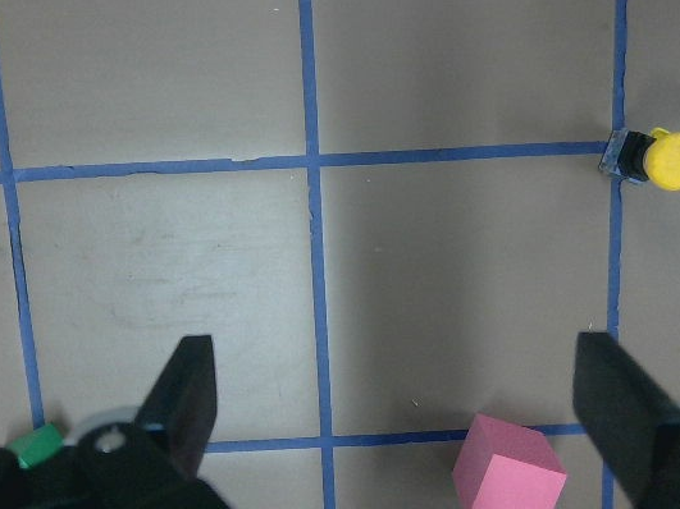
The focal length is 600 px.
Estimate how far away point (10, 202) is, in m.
0.47
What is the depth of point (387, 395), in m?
0.49
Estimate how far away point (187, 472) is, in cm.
11.4
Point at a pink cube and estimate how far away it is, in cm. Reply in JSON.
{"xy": [507, 469], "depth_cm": 44.6}
